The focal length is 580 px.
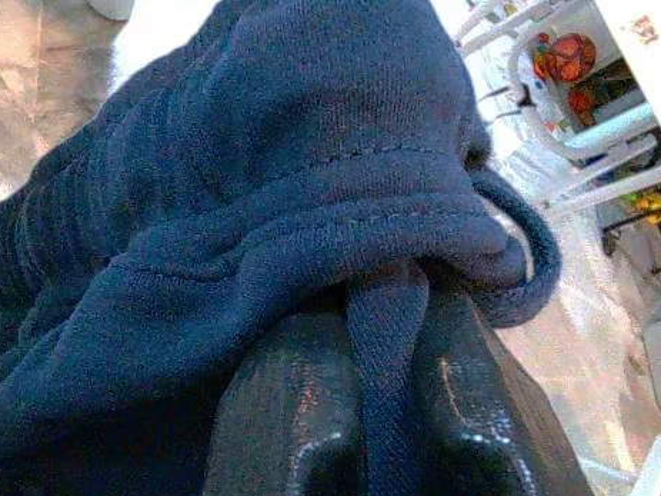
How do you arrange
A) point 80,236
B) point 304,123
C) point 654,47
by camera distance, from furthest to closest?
point 654,47, point 80,236, point 304,123

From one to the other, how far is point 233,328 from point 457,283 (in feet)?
0.103

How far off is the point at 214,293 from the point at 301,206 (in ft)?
0.061

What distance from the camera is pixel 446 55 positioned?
0.289 ft

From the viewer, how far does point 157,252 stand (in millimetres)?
90

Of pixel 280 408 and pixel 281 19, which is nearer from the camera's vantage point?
pixel 280 408

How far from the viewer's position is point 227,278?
0.271ft

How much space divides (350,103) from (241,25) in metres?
0.026

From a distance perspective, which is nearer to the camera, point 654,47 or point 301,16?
point 301,16

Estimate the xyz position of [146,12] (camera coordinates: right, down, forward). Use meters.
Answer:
(-0.345, -0.441, 1.081)

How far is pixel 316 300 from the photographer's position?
0.074 m

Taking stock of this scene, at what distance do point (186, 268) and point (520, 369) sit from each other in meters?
0.049

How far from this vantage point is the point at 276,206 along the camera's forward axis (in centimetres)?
8.1

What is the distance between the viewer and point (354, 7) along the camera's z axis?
0.268ft

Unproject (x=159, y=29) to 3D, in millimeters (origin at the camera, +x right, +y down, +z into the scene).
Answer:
(-323, -411, 1087)

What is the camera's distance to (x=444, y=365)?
68 mm

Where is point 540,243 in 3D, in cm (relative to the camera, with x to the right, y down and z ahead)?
(3.9, -0.1, 10.9)

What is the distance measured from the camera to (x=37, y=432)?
93 millimetres

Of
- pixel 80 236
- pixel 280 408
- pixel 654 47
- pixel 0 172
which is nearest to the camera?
pixel 280 408

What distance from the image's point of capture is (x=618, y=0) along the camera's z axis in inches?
24.06

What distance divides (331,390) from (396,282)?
0.70 inches

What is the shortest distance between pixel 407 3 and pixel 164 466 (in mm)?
83

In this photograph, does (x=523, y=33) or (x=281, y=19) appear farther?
(x=523, y=33)
